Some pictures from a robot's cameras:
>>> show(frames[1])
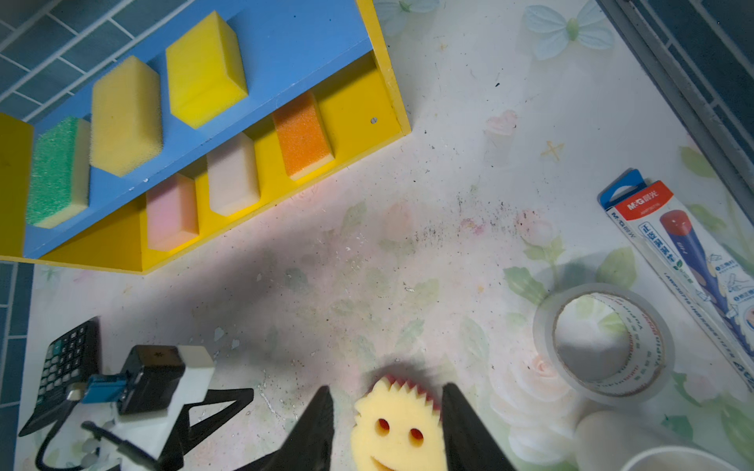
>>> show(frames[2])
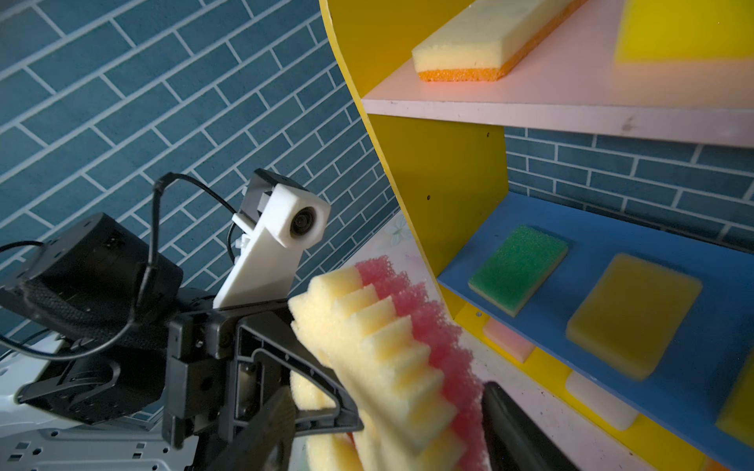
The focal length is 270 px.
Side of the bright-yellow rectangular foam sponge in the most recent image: right.
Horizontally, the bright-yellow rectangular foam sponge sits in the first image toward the left.
